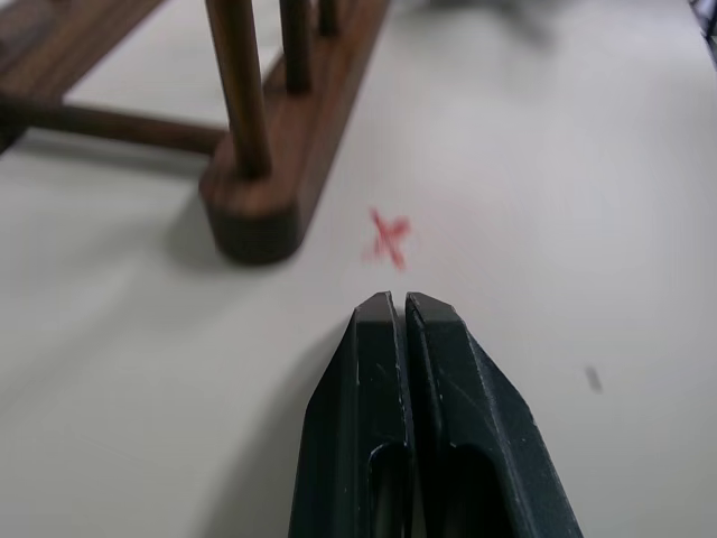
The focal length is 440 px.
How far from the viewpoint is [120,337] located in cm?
9.9

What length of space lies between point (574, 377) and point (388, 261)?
5.2 centimetres

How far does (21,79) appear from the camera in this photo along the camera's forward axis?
0.419ft

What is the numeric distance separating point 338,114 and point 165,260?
68mm

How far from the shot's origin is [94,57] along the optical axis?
14.5cm

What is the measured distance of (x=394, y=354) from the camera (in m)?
0.07

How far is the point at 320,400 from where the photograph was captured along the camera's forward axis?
68 millimetres

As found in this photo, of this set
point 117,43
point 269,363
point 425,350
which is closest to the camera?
point 425,350

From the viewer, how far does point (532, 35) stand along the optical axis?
0.19 metres

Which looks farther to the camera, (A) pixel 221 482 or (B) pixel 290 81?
(B) pixel 290 81

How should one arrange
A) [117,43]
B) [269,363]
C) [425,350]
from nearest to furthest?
[425,350], [269,363], [117,43]

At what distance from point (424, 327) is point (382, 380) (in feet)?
0.05

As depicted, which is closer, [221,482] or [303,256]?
[221,482]

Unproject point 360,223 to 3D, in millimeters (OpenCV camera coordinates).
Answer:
(1, -13, 126)

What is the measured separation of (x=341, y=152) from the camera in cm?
14.6

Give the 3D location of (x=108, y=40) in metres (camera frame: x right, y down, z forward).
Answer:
(-0.085, -0.079, 0.151)

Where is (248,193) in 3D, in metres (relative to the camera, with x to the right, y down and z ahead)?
(-0.025, -0.018, 0.103)

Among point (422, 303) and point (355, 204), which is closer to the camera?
point (422, 303)

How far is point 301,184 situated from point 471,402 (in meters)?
0.07

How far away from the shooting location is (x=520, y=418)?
0.211 feet

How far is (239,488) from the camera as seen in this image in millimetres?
83
